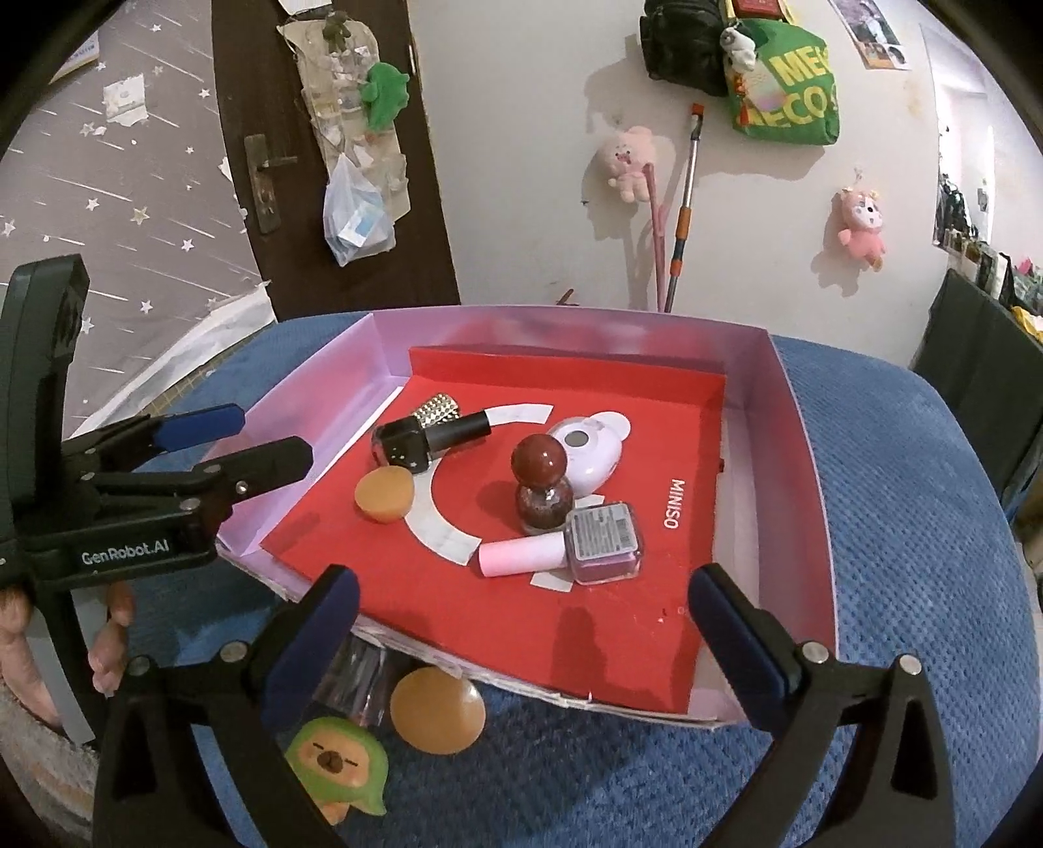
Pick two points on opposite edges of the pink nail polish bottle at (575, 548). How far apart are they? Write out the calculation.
Physical span ≈ 7.7 cm
Opposite edges: (479, 566), (640, 536)
Span in pixels = √((640 − 479)² + (566 − 536)²) = 164 px
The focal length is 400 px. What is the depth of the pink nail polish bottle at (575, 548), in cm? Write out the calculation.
Depth = focal length × physical span ÷ span in pixels = 400 × 7.7 ÷ 164 = 18.8 cm
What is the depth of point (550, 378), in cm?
29.6
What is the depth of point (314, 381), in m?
0.275
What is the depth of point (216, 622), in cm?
18.0
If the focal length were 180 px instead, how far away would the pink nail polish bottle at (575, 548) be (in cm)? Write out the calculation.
Depth = focal length × physical span ÷ span in pixels = 180 × 7.7 ÷ 164 = 8.5 cm
